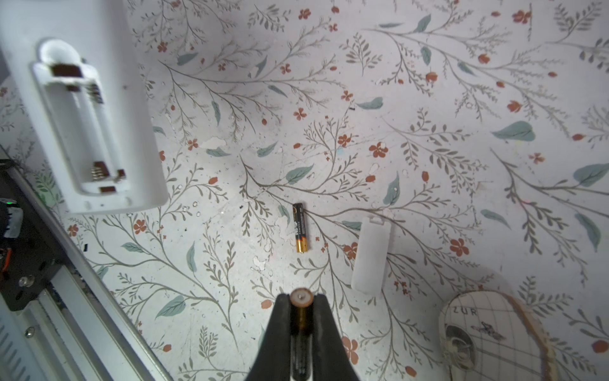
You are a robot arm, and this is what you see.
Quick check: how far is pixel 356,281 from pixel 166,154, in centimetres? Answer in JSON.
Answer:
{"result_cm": 25.1}
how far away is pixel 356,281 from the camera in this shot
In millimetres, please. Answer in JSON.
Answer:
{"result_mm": 183}
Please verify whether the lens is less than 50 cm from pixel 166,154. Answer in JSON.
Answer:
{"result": true}
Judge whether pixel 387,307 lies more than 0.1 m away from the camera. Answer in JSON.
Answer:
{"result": true}
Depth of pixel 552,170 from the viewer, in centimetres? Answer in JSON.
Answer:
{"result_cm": 18.3}
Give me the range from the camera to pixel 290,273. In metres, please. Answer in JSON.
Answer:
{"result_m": 0.200}
